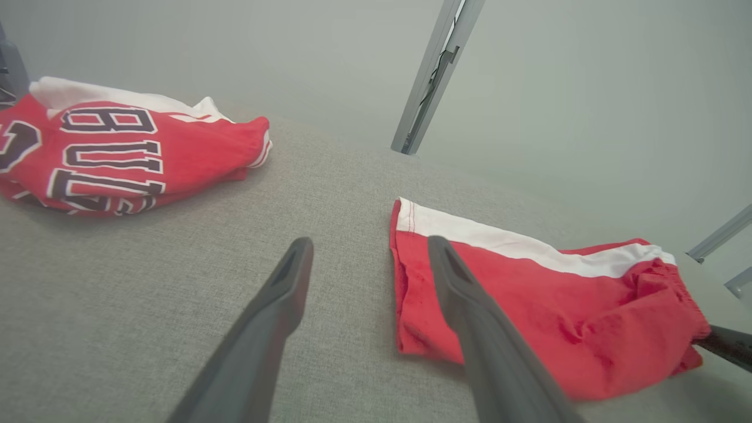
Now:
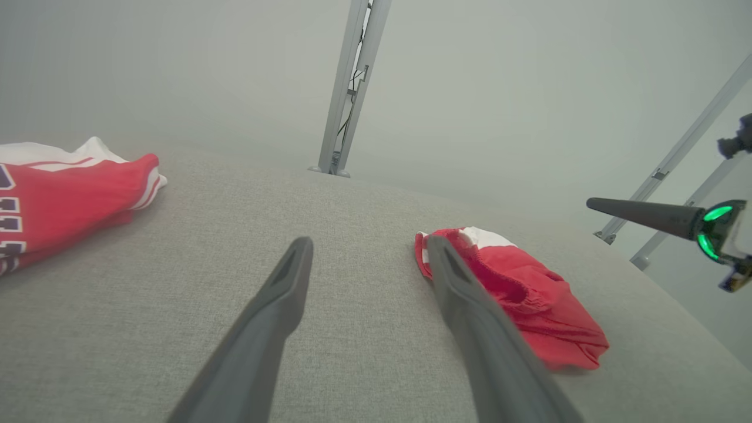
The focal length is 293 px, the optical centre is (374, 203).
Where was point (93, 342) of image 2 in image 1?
[221, 284]
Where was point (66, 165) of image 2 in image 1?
[193, 118]
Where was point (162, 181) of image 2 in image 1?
[270, 144]
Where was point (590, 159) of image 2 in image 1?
[692, 170]
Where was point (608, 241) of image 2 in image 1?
[699, 260]
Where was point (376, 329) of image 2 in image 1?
hidden
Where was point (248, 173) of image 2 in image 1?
[340, 145]
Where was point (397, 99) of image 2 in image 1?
[483, 84]
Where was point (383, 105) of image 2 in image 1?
[467, 89]
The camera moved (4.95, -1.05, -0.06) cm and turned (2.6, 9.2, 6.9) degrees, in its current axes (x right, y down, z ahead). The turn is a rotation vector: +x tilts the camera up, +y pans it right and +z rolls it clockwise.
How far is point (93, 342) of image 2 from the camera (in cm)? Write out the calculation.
In image 1: (221, 284)
Lens distortion: too large to triangulate
Estimated depth ~ 16.8 cm
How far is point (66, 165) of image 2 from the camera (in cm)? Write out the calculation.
In image 1: (193, 118)
Lens distortion: too large to triangulate
Estimated depth ~ 23.3 cm
